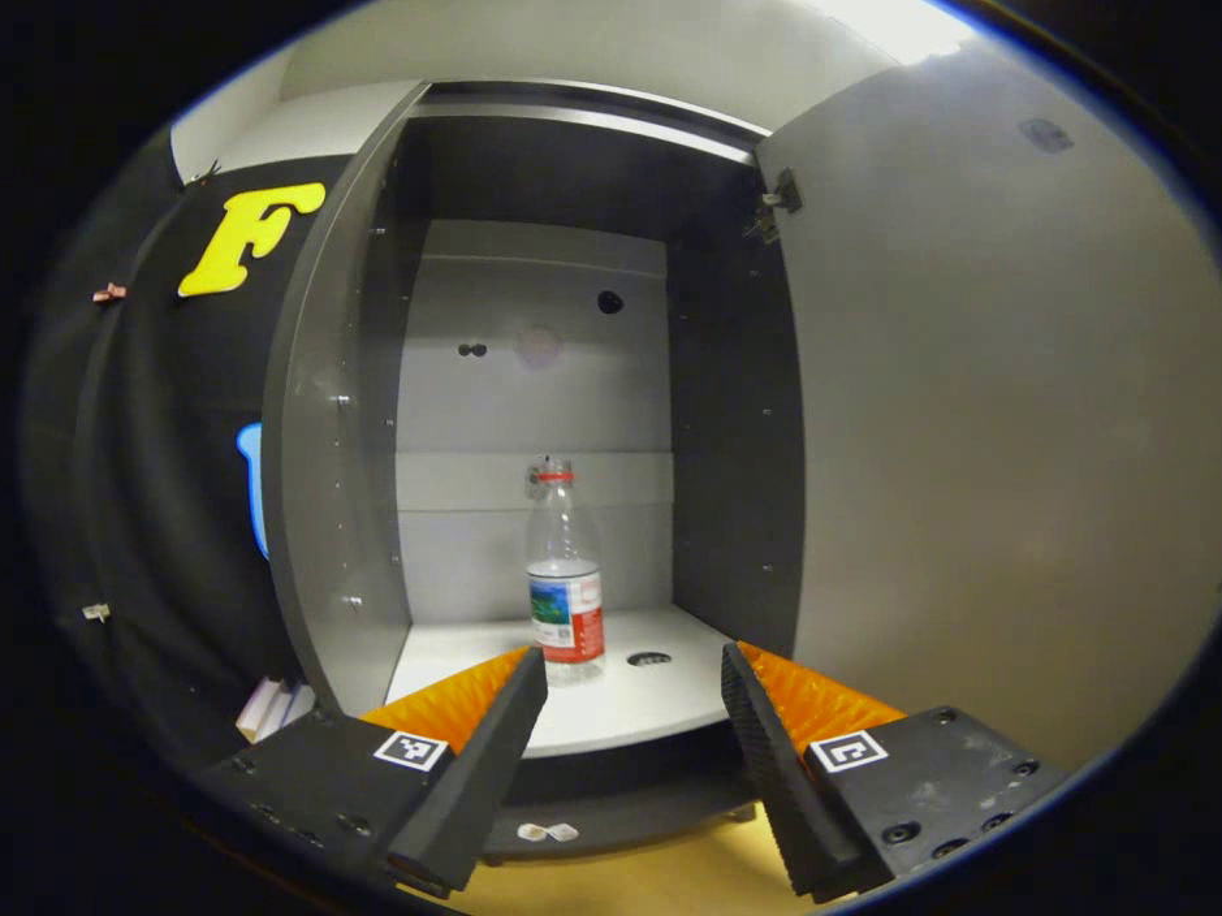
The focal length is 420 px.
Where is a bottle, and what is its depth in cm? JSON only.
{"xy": [565, 566], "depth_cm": 33.0}
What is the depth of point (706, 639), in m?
0.438
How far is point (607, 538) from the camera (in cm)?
54.0
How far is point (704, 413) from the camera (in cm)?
48.7
